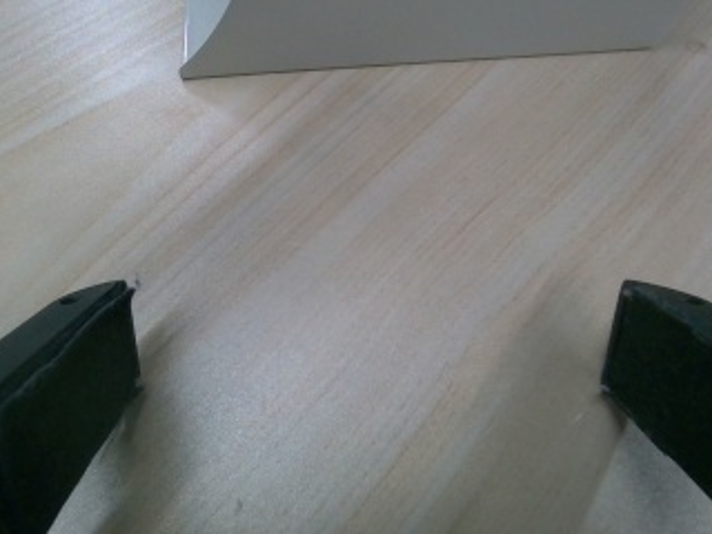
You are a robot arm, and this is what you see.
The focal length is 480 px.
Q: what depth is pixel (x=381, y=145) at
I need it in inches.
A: I'd estimate 5.0 inches.
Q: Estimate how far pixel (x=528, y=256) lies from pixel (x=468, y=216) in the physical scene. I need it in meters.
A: Approximately 0.017 meters.
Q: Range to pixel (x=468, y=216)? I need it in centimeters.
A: Looks like 12.0 centimeters.
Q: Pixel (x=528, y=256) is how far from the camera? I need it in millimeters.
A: The camera is 116 millimeters from pixel (x=528, y=256).
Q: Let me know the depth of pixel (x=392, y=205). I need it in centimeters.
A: Roughly 12.0 centimeters.
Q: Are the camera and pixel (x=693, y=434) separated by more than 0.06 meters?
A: Yes.
